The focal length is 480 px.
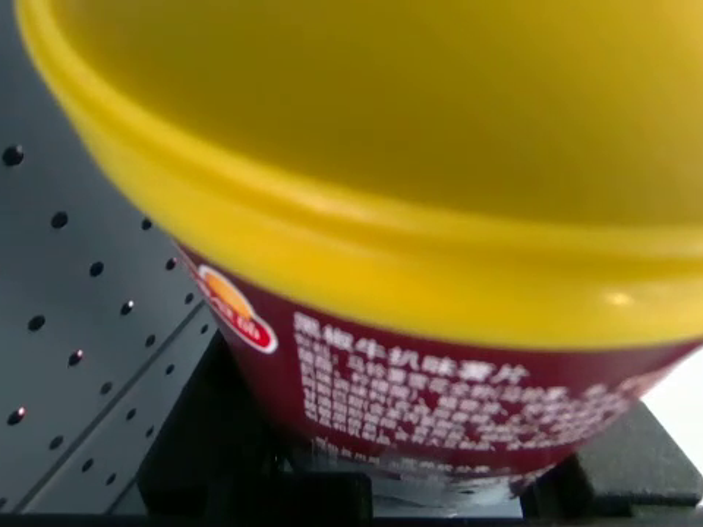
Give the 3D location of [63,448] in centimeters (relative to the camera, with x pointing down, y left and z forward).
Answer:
(7.0, 10.9, 17.9)

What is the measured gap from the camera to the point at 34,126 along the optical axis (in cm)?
13.2

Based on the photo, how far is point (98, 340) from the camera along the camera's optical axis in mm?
176

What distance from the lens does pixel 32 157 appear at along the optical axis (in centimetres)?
13.5

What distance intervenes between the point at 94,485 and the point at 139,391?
0.042 m

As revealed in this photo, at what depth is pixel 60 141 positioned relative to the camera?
0.141 m

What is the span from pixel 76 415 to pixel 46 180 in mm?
91

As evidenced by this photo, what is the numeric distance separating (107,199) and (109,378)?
0.072 metres

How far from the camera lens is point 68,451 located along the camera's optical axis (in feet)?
0.595

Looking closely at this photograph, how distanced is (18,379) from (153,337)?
0.053 metres

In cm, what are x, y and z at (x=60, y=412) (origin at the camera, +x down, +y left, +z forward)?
(5.4, 10.5, 17.2)

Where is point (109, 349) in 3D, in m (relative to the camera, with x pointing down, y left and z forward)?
(0.033, 0.092, 0.181)

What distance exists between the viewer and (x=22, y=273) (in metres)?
0.143

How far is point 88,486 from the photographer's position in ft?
0.642

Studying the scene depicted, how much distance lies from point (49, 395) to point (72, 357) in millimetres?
14

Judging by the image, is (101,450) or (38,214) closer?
(38,214)

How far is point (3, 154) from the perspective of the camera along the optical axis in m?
0.129

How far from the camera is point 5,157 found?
13.0 cm
